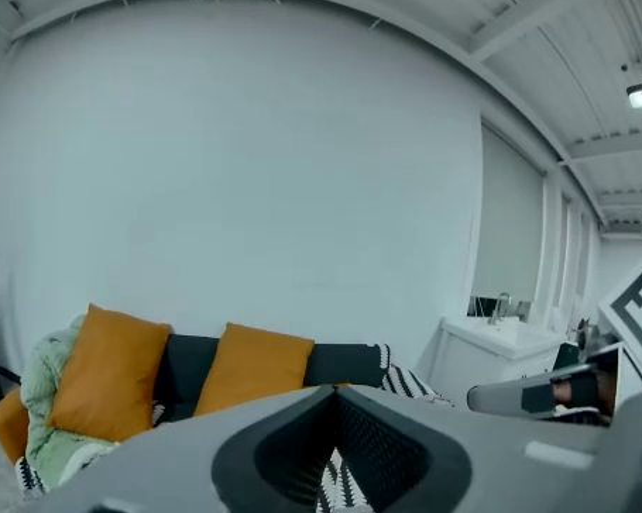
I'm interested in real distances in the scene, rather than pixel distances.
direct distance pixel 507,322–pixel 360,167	166.8 cm
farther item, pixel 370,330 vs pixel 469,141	pixel 469,141
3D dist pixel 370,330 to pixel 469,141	149.4 cm
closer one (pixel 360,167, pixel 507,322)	pixel 360,167
